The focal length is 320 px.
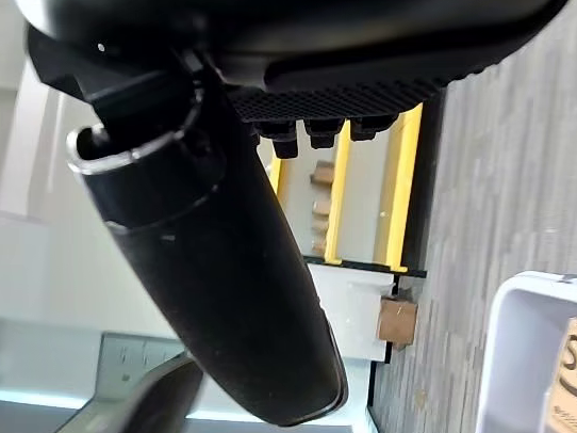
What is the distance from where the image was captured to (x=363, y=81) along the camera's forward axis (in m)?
0.07

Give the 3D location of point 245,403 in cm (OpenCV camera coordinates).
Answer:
(-1.2, 5.0, 8.3)

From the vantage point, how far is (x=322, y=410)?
9.0 cm

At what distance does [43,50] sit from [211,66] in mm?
27

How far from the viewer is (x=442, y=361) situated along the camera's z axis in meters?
1.56

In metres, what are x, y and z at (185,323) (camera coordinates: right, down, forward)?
(-0.024, 0.025, 0.072)

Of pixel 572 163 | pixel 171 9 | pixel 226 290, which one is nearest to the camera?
pixel 171 9

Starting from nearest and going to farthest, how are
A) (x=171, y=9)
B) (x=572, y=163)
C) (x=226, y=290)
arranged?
1. (x=171, y=9)
2. (x=226, y=290)
3. (x=572, y=163)

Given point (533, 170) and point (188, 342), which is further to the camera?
point (533, 170)

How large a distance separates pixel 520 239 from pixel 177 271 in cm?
138.4

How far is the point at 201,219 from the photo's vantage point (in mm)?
64

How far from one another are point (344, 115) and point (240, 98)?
0.03 meters

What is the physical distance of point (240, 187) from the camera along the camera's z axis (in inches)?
2.67

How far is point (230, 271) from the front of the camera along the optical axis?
0.224ft

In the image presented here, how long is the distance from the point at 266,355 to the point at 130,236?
0.04 meters

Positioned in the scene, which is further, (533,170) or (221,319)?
(533,170)

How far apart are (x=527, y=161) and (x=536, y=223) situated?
0.25 m

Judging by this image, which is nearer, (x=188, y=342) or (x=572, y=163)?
(x=188, y=342)

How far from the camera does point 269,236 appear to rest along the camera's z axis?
7.4cm

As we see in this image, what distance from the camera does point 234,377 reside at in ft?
0.25

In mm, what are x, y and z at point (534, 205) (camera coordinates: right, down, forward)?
(852, -38, 1103)

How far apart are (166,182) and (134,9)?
0.03 meters

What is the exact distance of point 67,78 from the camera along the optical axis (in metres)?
0.06
